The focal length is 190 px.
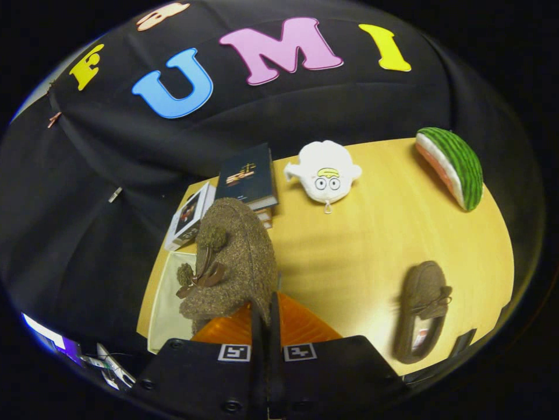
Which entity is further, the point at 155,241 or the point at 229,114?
the point at 155,241

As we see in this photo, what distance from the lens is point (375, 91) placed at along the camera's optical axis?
0.527 m

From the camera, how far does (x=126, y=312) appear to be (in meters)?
0.599

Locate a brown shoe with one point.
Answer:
(233, 256)

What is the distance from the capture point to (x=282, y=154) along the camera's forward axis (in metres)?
0.777

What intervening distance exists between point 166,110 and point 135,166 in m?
0.389

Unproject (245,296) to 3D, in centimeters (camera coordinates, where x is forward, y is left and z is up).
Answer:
(11.1, 2.2, -6.4)

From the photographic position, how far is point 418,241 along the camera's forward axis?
0.335m

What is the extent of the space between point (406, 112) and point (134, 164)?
1300mm

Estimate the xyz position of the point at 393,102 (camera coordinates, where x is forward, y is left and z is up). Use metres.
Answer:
(0.549, -0.472, 0.504)

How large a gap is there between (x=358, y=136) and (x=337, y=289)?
0.676 m

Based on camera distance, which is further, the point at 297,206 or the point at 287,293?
the point at 297,206

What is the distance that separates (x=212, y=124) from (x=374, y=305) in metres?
0.824

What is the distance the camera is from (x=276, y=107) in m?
0.613

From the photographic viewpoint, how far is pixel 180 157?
0.746 m

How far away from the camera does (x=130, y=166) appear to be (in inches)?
29.03

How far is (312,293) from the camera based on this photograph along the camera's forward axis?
1.182 ft
